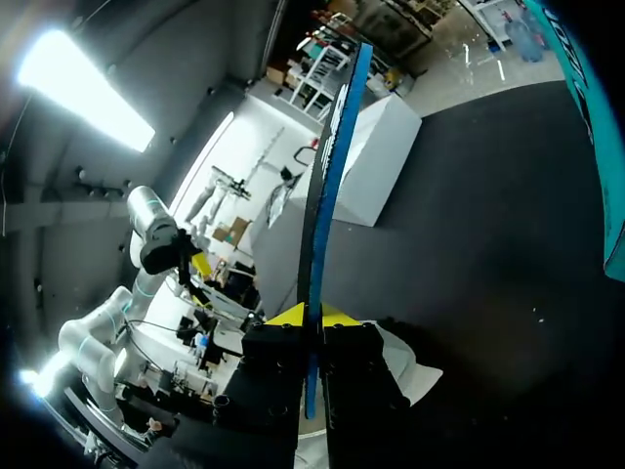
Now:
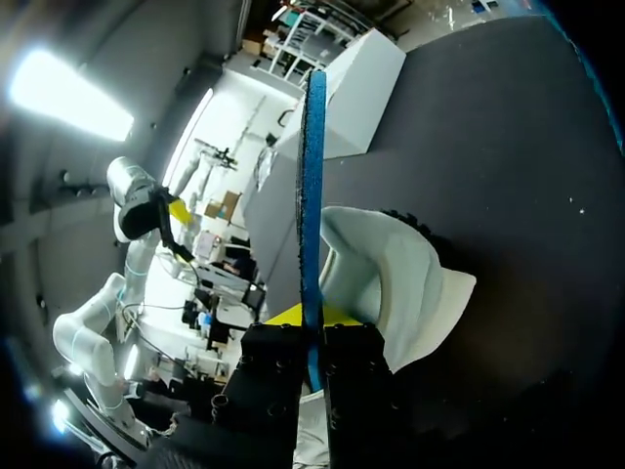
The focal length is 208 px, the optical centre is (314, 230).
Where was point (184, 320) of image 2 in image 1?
[178, 336]
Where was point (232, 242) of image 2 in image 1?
[237, 268]
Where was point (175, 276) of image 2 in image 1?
[177, 294]
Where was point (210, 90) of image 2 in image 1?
[231, 113]
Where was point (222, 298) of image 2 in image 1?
[220, 322]
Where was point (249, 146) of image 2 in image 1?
[263, 175]
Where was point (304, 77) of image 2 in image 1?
[323, 111]
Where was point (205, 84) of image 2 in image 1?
[227, 107]
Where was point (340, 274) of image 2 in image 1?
hidden
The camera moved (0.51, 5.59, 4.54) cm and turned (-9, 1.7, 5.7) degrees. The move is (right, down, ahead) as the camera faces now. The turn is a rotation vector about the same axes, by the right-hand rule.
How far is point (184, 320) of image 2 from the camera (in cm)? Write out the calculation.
Same point in image 1: (178, 336)
Lens distortion: too large to triangulate
Depth ≈ 356.3 cm
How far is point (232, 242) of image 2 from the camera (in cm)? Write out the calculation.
Same point in image 1: (237, 268)
Lens distortion: small
Without the rotation = (237, 268) rotated by (9, -1.7, -5.7) degrees = (234, 243)
Disparity in x = 234 - 232 = 2 px, too small to triangulate
Depth ≈ 442.3 cm
